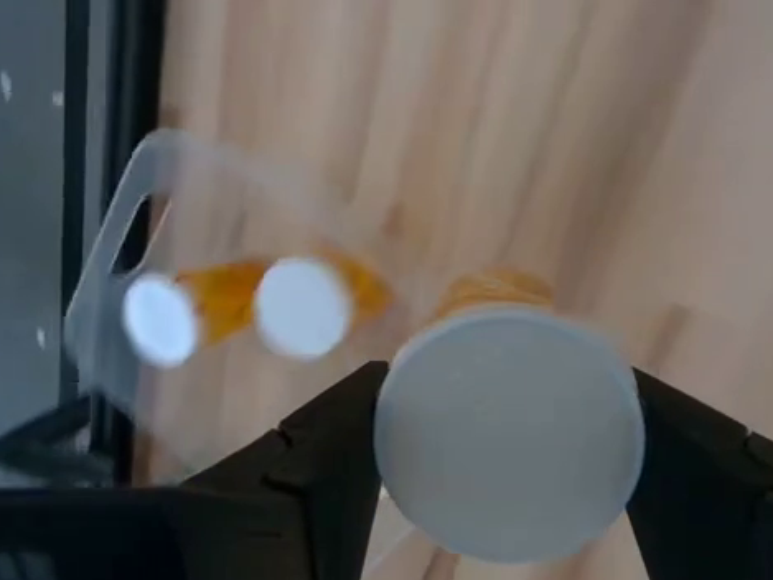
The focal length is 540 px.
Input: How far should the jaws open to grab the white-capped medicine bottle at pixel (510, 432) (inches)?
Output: Maybe 1.7 in.
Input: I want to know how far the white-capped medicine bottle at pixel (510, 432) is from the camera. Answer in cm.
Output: Roughly 8.2 cm from the viewpoint.
